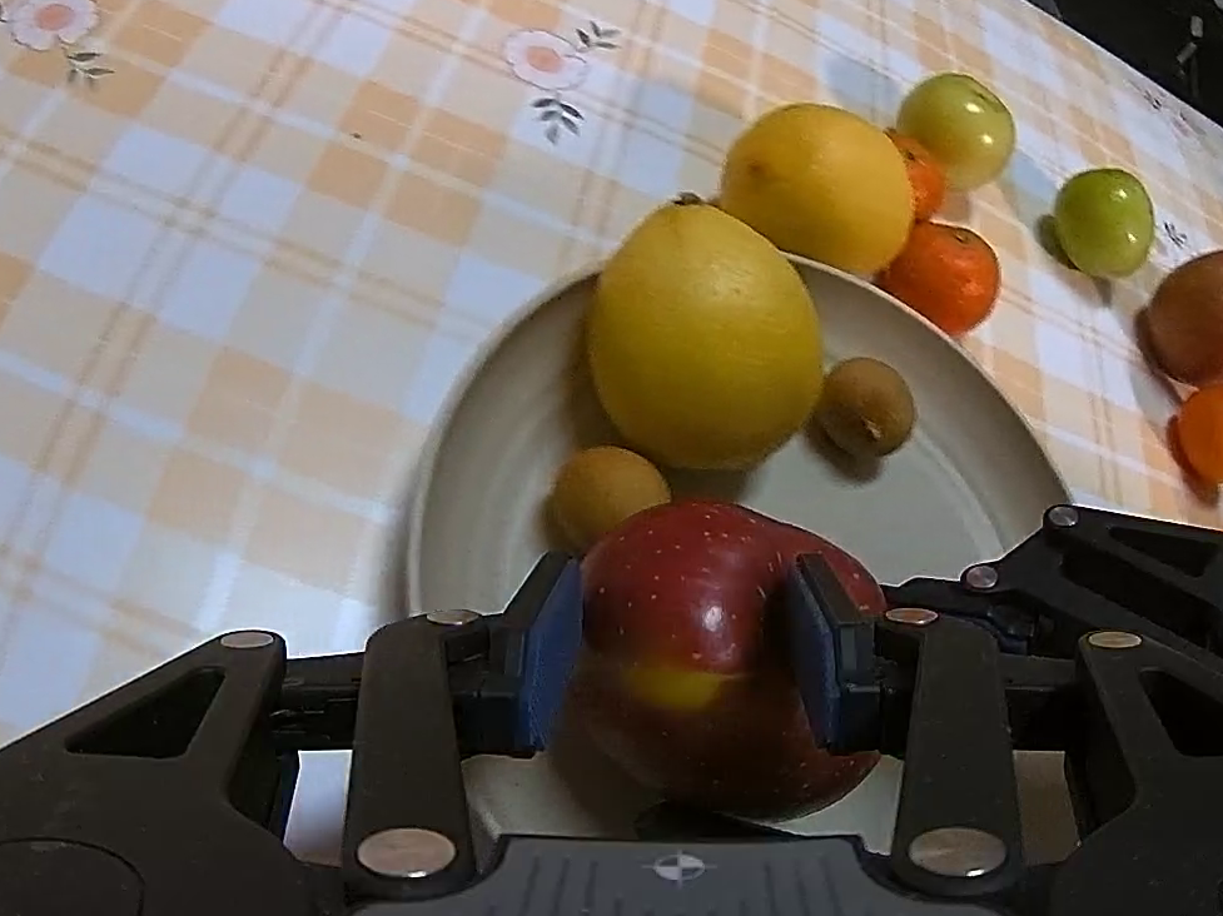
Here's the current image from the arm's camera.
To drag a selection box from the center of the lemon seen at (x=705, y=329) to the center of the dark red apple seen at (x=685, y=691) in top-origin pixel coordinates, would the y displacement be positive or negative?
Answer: positive
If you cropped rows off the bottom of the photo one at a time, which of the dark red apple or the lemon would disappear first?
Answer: the dark red apple
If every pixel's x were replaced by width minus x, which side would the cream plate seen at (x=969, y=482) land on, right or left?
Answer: left
